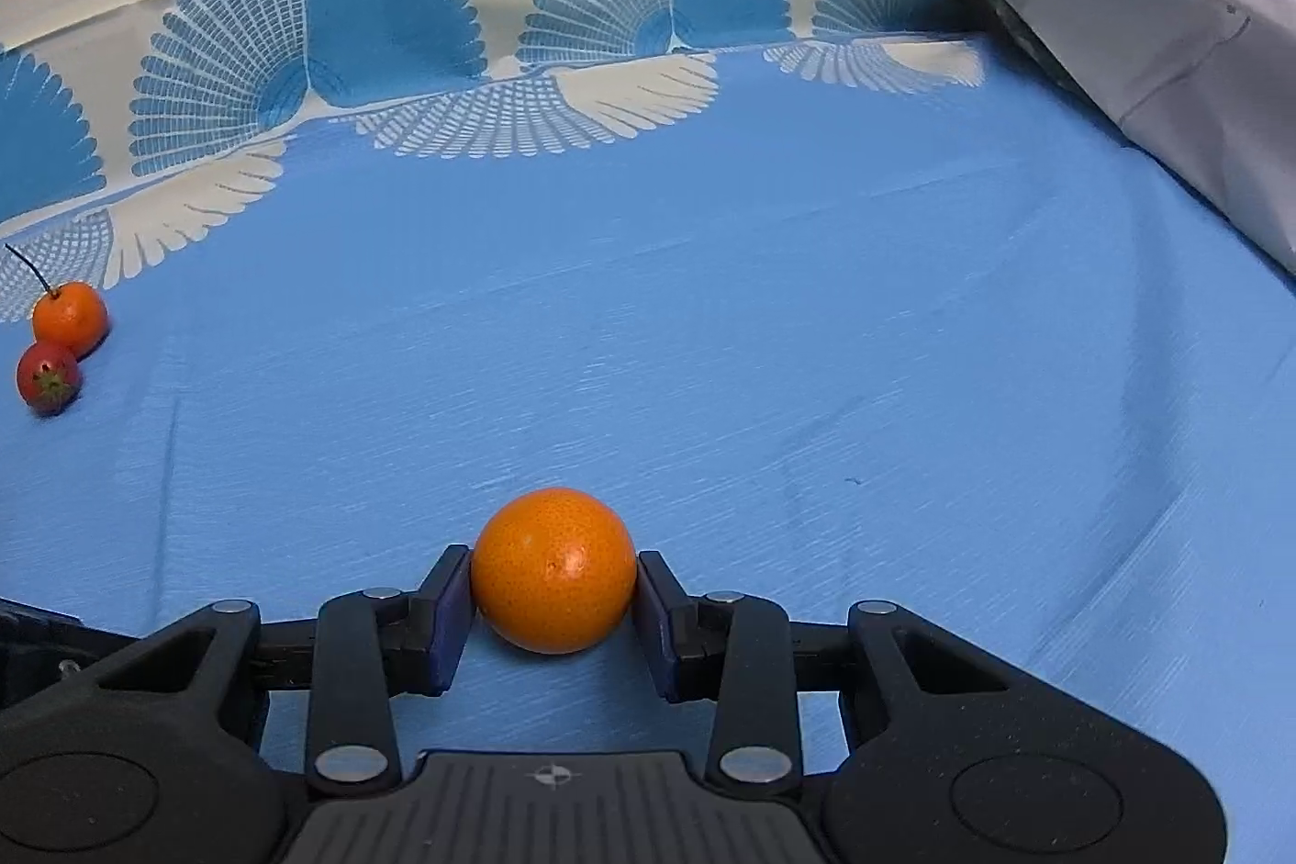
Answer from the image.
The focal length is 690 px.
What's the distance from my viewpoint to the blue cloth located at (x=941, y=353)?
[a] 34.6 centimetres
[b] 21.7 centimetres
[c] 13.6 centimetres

[b] 21.7 centimetres

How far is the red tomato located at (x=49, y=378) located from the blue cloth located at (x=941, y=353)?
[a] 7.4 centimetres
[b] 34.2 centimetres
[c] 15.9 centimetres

[b] 34.2 centimetres

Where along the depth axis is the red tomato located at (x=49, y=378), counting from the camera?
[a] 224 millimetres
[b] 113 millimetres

[a] 224 millimetres

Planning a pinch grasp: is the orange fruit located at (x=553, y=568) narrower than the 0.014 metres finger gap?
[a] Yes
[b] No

[b] No

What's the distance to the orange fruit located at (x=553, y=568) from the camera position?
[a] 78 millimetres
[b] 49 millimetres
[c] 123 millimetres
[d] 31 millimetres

[c] 123 millimetres

